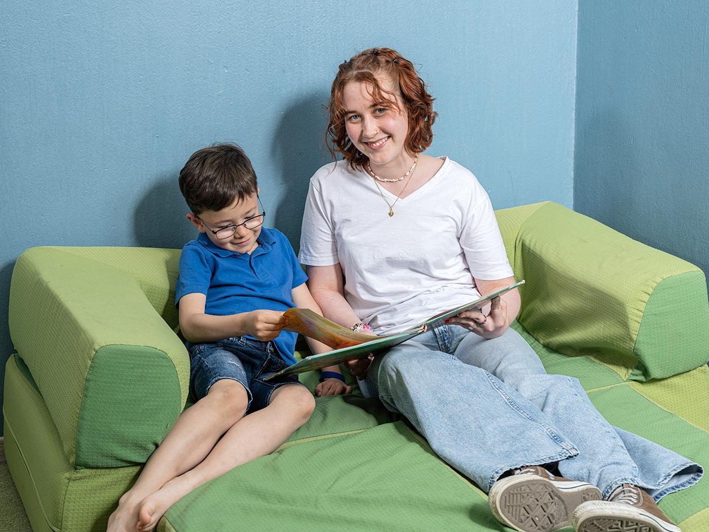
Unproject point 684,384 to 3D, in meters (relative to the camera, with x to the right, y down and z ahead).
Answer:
(0.72, 0.26, 1.78)

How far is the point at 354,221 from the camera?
6.04 ft

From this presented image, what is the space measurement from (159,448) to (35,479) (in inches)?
13.3

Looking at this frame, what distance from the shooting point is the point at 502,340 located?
171 centimetres

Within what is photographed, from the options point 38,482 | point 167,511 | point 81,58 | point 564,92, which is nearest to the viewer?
point 167,511

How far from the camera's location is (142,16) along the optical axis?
187cm

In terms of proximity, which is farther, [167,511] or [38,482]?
[38,482]

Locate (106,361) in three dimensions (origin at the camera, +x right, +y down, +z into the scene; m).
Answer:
(-0.41, 0.16, 1.36)

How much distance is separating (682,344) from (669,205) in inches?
18.7

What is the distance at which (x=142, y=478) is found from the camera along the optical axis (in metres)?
1.38

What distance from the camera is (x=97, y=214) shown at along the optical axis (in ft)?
6.37

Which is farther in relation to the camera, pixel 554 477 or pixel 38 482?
pixel 38 482

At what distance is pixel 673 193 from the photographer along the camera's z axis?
2.05 metres

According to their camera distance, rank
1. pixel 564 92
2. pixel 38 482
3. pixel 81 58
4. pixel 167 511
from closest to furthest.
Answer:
1. pixel 167 511
2. pixel 38 482
3. pixel 81 58
4. pixel 564 92

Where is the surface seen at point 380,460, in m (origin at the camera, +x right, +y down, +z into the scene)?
(0.04, 0.34, 1.42)

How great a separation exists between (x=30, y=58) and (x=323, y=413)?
1013 millimetres

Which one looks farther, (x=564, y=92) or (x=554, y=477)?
(x=564, y=92)

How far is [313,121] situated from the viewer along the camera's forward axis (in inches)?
81.9

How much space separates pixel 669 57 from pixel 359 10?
784mm

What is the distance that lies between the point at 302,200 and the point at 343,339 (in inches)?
29.9

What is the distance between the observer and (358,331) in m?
1.74

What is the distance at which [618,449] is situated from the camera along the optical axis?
1367 millimetres

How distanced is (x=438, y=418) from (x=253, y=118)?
0.95 m
